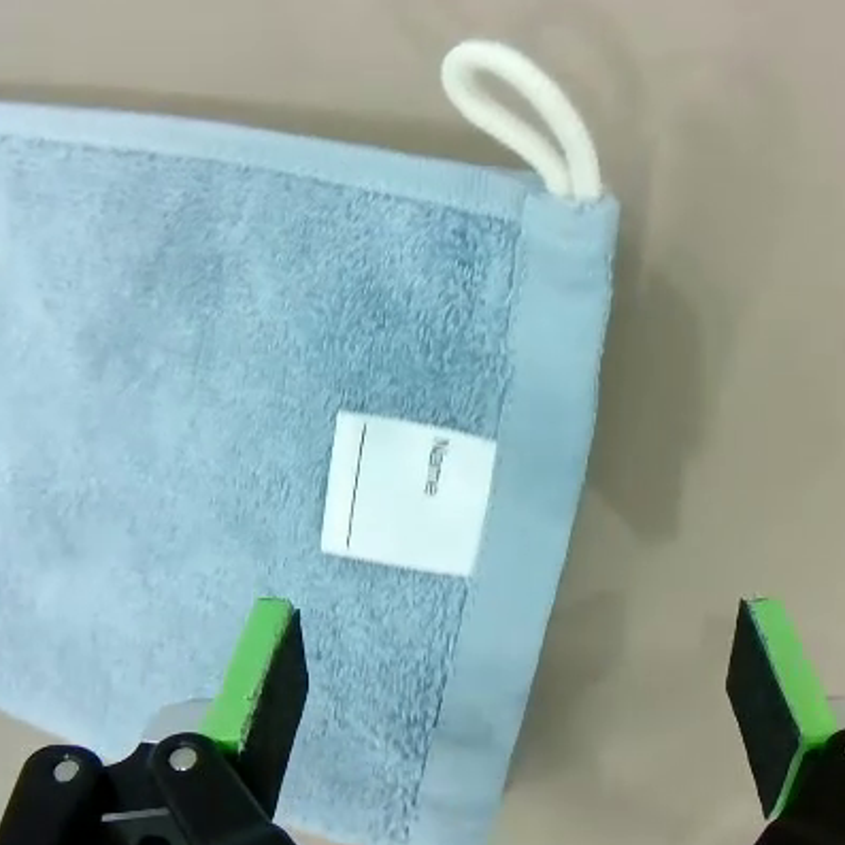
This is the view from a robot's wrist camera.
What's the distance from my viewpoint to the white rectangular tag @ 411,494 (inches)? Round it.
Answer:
7 inches
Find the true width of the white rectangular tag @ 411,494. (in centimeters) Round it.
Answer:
3 centimeters
